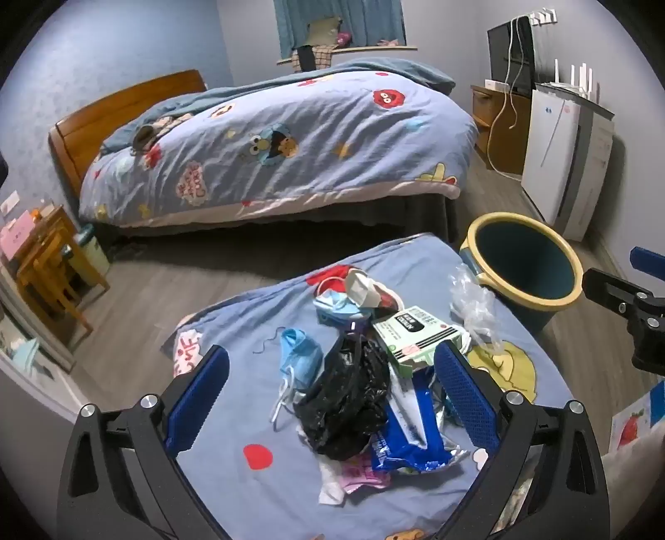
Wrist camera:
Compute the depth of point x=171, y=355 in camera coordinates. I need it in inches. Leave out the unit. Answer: 16.0
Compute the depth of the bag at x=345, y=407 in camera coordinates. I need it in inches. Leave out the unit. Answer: 7.1
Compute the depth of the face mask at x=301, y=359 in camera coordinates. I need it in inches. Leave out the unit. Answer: 11.8
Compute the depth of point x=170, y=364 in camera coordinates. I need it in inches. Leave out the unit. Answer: 23.9
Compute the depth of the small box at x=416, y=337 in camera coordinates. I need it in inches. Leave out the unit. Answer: 10.2
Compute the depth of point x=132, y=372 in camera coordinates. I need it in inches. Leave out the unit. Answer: 23.1
